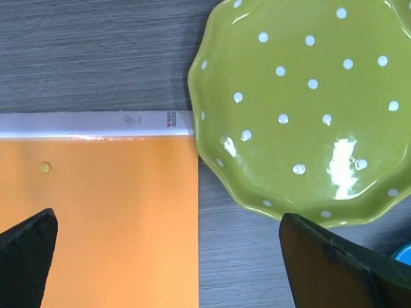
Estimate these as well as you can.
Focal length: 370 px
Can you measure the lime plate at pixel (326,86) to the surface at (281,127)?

Estimated: 0.046 meters.

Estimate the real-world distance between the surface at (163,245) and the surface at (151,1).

0.186 meters

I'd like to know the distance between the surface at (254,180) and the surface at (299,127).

Somewhere around 0.053 meters.

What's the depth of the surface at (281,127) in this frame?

It's roughly 0.286 meters from the lens.

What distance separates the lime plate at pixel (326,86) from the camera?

Roughly 0.288 meters.

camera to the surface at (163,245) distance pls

The depth is 0.284 meters.

